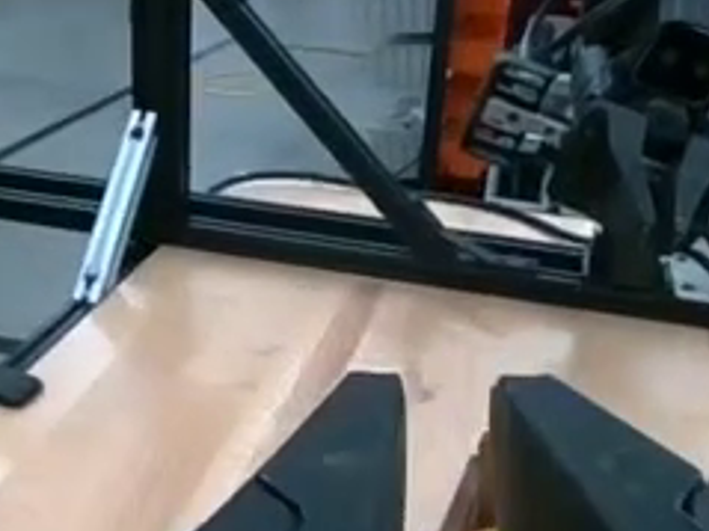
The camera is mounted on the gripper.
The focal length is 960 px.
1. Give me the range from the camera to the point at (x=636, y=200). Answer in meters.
0.440 m or so.
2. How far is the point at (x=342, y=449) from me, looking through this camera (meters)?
That's 0.081 m.
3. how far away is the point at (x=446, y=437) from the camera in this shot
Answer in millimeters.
It's 546 mm away.
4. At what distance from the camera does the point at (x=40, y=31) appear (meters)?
About 4.150 m.
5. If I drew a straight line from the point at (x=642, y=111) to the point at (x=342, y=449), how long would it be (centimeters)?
44.2 cm or so.
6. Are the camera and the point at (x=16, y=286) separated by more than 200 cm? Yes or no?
Yes
